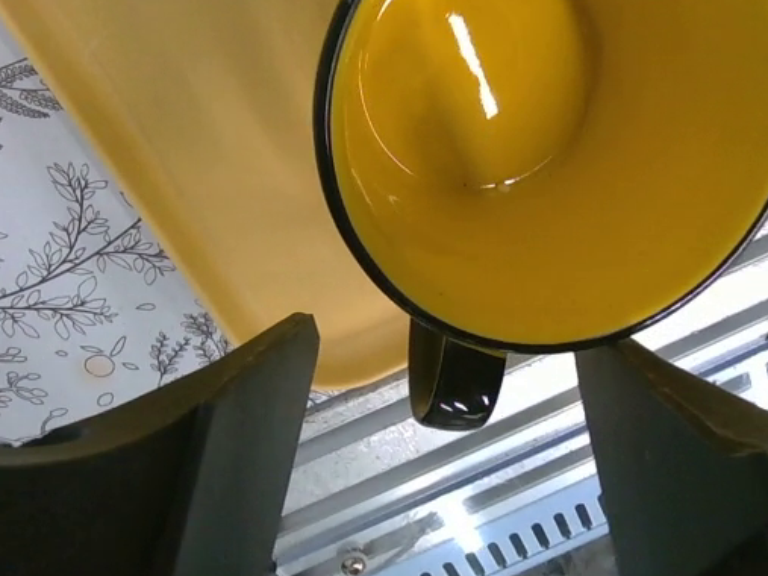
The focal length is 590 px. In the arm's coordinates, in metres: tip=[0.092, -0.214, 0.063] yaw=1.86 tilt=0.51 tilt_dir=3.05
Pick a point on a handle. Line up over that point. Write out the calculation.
Handle: at (456, 376)
Spot straight below the gripper: (443, 329)
Gap right in the image ~ 0.002 m
Gap up in the image ~ -0.008 m
Image right, in the arm's axes = (cos(yaw), sin(yaw)) = (cos(1.86), sin(1.86)) = (-0.285, 0.958)
Image up, in the arm's axes = (-sin(yaw), cos(yaw)) = (-0.958, -0.285)
Move = gap right * image right + gap up * image up = 0.002 * (-0.285, 0.958) + (-0.008) * (-0.958, -0.285) = (0.007, 0.004) m
Goal = tip + move = (0.092, -0.214) + (0.007, 0.004) = (0.099, -0.210) m
Distance to move = sqrt(0.007**2 + 0.004**2) = 0.008 m
Lined up before moving (within 0.02 m)? 0.008 < 0.02, so yes
